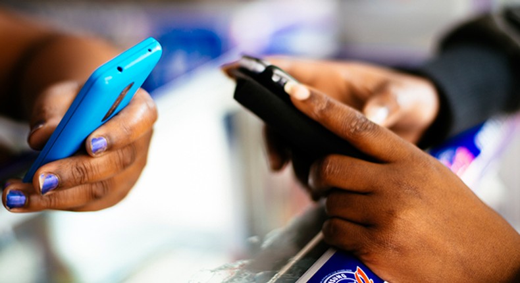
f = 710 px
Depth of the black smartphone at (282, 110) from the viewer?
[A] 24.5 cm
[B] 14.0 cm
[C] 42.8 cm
C
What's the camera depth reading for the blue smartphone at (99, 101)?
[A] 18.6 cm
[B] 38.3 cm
B
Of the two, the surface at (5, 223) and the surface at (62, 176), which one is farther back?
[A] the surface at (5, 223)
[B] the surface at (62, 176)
A
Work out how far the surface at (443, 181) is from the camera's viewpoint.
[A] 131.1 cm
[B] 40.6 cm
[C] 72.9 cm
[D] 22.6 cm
B
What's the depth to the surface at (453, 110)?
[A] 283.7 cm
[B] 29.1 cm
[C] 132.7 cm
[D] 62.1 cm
D
